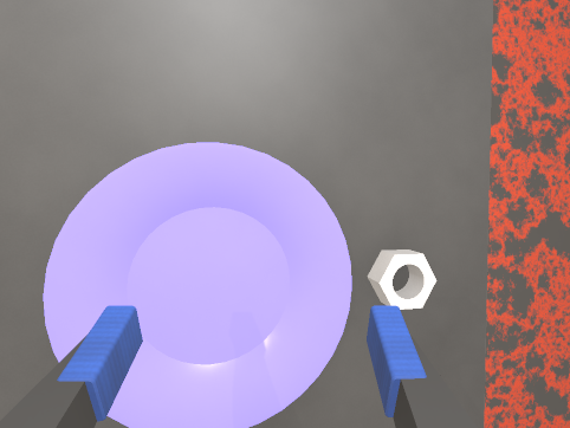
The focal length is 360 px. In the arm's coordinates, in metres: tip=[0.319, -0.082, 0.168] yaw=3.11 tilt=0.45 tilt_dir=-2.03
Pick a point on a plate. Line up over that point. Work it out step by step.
Plate: pixel (205, 283)
Going straight down, the gripper lands at: (239, 270)
Gap right in the picture ≈ -0.018 m
Gap up in the picture ≈ -0.007 m
Picture right, in the arm's axes = (cos(yaw), sin(yaw)) = (cos(3.11), sin(3.11)) = (-1.000, 0.032)
Picture up, in the arm's axes = (-sin(yaw), cos(yaw)) = (-0.032, -1.000)
Move = gap right × picture right + gap up × picture up = -0.018 × (-1.000, 0.032) + (-0.007) × (-0.032, -1.000) = (0.018, 0.006) m
New position = tip + move = (0.319, -0.082) + (0.018, 0.006) = (0.337, -0.076) m
Distance to move = √(0.018² + 0.006²) = 0.019 m
Lined up before moving (within 0.02 m)? 0.019 < 0.02, so yes
